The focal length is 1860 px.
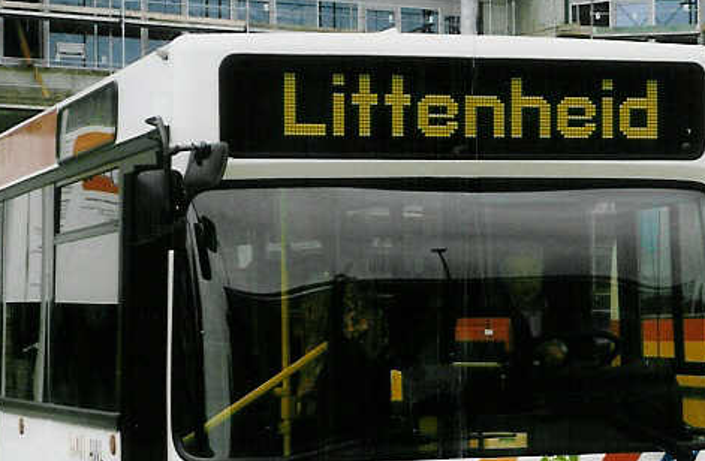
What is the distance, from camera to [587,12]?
136 ft

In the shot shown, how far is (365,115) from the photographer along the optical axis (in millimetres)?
7455

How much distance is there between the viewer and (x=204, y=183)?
23.1 feet

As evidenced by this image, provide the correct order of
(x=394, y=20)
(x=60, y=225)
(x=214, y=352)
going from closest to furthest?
(x=214, y=352)
(x=60, y=225)
(x=394, y=20)

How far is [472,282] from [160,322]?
4.07 ft

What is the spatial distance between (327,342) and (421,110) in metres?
1.03

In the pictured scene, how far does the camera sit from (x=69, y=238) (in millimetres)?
9209

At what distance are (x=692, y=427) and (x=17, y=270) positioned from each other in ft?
14.3

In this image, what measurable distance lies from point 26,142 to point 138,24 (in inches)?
1143

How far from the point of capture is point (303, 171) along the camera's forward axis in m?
7.33

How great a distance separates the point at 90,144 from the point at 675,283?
293 centimetres

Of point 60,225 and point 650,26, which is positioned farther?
point 650,26

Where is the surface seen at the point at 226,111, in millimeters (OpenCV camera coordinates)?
(-494, -468, 7337)

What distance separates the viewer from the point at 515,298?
7.36m

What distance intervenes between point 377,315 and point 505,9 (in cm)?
3519

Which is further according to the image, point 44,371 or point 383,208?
point 44,371

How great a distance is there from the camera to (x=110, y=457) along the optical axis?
26.7 feet

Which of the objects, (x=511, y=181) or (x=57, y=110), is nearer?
(x=511, y=181)

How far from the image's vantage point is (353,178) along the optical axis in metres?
7.37

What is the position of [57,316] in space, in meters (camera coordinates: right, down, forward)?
(-1.49, 0.43, 9.40)

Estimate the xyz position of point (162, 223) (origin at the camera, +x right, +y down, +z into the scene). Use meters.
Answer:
(-0.72, -0.03, 7.06)

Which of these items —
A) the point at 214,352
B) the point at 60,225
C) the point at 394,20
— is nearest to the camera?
the point at 214,352

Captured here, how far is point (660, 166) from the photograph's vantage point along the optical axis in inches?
304
